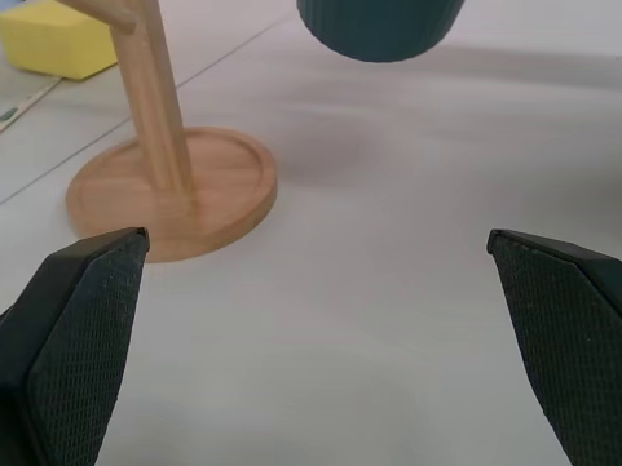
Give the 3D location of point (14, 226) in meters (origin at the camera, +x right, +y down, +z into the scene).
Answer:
(-0.176, -0.004, 0.291)

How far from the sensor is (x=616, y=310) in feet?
0.233

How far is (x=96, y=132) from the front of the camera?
369 millimetres

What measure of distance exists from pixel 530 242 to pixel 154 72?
21.6 cm

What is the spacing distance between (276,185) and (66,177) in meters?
0.142

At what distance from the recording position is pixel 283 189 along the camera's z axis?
1.023ft

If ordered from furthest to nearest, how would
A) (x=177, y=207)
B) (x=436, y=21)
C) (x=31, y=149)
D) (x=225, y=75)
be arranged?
(x=225, y=75) > (x=31, y=149) > (x=177, y=207) > (x=436, y=21)

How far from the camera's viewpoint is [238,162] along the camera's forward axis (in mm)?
316

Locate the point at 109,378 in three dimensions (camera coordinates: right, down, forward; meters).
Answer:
(-0.031, 0.023, 0.078)

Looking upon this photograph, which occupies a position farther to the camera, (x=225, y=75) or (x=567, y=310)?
(x=225, y=75)

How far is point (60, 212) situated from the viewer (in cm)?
29.9

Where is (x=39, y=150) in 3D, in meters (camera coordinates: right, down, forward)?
(-0.195, -0.059, 0.351)

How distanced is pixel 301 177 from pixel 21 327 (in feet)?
0.871

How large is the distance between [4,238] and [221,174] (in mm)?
132

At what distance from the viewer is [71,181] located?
0.322m

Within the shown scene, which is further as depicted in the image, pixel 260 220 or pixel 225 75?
pixel 225 75

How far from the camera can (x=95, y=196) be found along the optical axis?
289 mm

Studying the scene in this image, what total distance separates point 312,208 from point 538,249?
212 mm

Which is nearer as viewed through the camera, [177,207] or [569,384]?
[569,384]

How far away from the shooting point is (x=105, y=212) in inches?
10.96

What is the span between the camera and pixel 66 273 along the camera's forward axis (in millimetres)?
71

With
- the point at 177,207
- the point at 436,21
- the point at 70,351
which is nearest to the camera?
the point at 70,351
